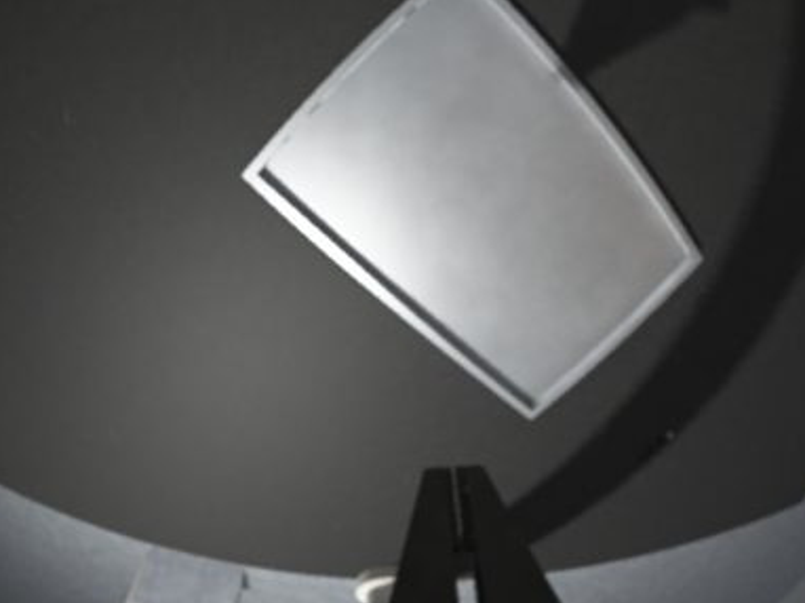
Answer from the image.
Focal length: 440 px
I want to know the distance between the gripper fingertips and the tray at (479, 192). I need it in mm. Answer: 198
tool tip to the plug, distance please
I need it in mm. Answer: 375
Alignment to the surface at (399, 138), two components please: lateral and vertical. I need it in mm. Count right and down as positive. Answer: (-18, -74)
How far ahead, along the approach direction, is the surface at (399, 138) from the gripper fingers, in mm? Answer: 191
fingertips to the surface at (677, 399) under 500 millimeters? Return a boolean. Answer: True
